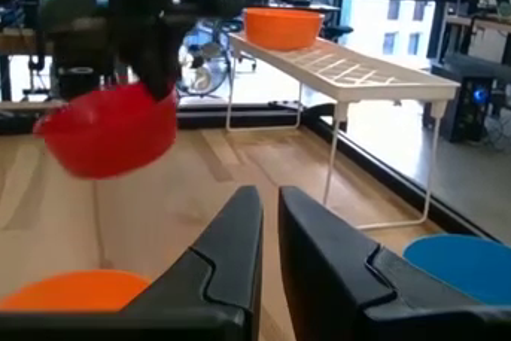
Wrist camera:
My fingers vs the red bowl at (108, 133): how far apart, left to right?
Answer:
Probably 11.3 centimetres left.
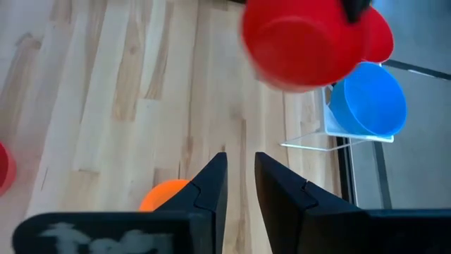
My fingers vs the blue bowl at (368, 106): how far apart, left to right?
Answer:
Probably 23.6 centimetres right.
